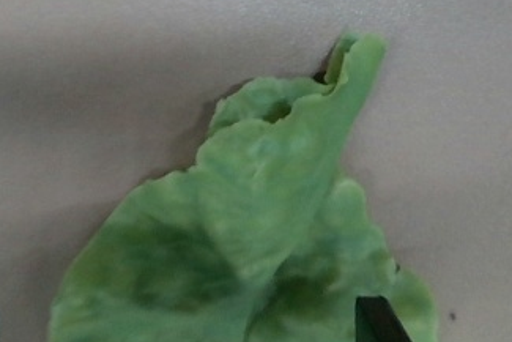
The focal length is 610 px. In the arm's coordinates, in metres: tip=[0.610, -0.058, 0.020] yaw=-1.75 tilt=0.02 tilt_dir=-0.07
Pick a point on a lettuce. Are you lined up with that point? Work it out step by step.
Lettuce: pixel (246, 322)
Going straight down, the gripper lands at: (182, 273)
Offset right in the image ≈ 0.019 m
Offset up in the image ≈ -0.016 m
Image right, in the arm's axes = (cos(yaw), sin(yaw)) = (cos(-1.75), sin(-1.75)) = (-0.178, -0.984)
Image up, in the arm's axes = (-sin(yaw), cos(yaw)) = (0.984, -0.178)
Move = offset right × image right + offset up × image up = 0.019 × (-0.178, -0.984) + (-0.016) × (0.984, -0.178) = (-0.019, -0.016) m
New position = tip + move = (0.610, -0.058) + (-0.019, -0.016) = (0.591, -0.074) m
Distance to move = √((-0.019)² + (-0.016)²) = 0.025 m
Lined up (within 0.02 m)? 0.025 ≥ 0.02, so no
